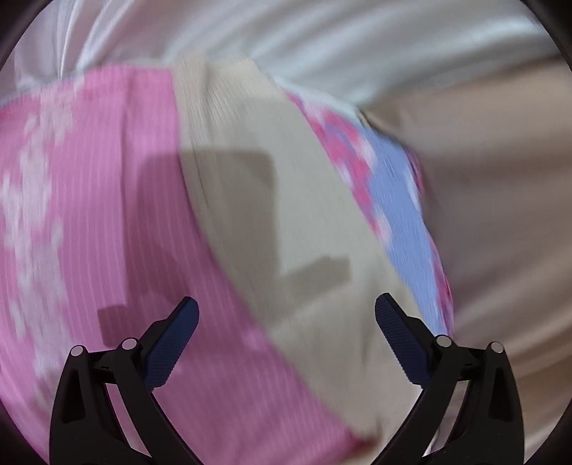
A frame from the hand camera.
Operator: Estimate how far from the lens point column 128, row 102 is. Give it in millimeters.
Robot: 105mm.
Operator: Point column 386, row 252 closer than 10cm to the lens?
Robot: No.
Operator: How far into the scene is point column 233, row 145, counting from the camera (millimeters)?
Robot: 145mm.
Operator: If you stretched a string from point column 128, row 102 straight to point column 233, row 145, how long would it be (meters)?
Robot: 0.089m.
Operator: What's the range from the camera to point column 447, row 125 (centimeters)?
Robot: 24.3cm.
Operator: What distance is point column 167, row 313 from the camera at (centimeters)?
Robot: 10.3cm.
